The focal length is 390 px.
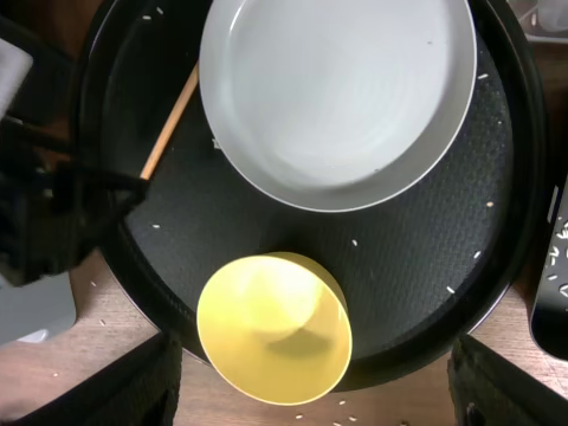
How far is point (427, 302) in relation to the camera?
0.285 metres

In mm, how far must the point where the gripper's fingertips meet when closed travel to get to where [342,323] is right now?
195

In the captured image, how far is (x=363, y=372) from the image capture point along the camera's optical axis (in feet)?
1.012

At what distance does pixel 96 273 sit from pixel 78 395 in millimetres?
360

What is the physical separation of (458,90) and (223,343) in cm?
25.4

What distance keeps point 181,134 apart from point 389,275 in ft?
0.662

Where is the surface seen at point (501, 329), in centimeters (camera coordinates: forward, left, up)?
(27.5, -16.3, -8.7)

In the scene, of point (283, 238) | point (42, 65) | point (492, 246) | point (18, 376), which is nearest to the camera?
point (42, 65)

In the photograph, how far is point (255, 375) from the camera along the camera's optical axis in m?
0.308

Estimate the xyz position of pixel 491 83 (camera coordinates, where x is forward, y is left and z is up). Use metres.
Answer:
(0.237, -0.134, 0.084)

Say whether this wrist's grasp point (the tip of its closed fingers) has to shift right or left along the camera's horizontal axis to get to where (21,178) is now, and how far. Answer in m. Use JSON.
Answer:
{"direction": "left", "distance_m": 0.142}

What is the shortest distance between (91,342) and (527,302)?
41.2 cm

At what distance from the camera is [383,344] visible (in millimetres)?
305

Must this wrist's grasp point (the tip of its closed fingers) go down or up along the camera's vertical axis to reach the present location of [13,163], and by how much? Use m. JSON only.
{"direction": "up", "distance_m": 0.061}

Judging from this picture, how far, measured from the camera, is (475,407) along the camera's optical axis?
7.8 centimetres

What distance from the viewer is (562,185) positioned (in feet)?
0.680

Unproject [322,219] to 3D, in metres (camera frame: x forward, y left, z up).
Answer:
(0.298, -0.031, -0.005)

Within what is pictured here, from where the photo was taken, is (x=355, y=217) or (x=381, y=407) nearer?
(x=355, y=217)

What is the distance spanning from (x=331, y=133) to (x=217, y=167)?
0.100 metres

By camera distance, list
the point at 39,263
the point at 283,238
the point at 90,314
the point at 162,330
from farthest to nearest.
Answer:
the point at 90,314, the point at 162,330, the point at 283,238, the point at 39,263

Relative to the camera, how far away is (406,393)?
0.312m

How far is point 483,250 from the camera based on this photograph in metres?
0.262

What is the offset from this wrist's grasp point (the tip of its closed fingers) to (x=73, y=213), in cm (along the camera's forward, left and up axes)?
(13.0, 12.5, 3.4)

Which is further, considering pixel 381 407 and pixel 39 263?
pixel 381 407

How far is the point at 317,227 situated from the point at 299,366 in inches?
4.34

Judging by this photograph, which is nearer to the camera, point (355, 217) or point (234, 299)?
point (355, 217)

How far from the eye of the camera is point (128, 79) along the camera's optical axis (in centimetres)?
32.5
